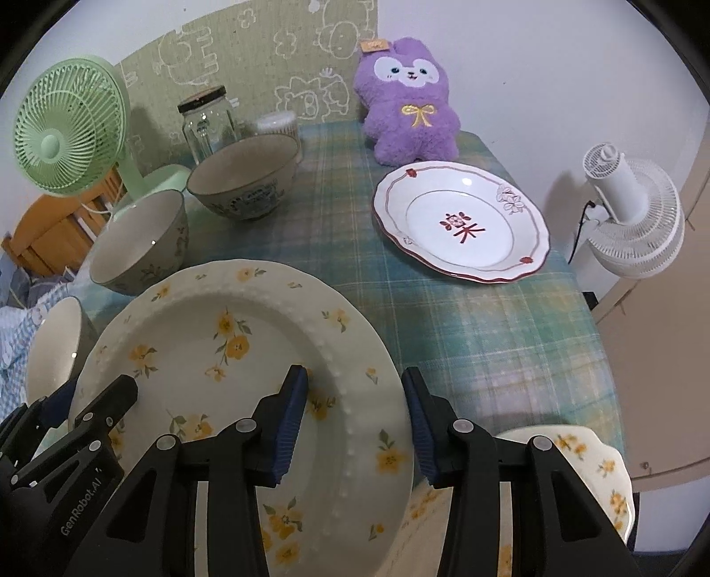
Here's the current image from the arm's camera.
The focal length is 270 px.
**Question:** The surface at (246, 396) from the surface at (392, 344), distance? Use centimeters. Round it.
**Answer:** 11 cm

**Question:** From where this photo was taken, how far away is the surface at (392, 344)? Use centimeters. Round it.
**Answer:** 20 cm

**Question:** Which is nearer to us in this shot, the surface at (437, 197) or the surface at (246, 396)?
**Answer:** the surface at (246, 396)

